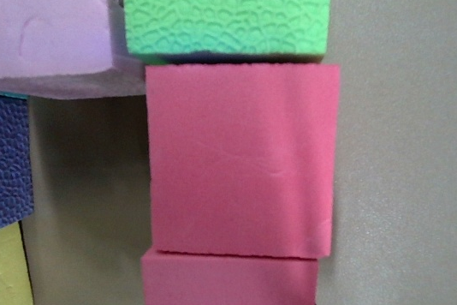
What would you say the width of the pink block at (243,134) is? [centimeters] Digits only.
5.7
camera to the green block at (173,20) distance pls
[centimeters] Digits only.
9.7
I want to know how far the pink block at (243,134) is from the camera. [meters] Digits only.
0.102
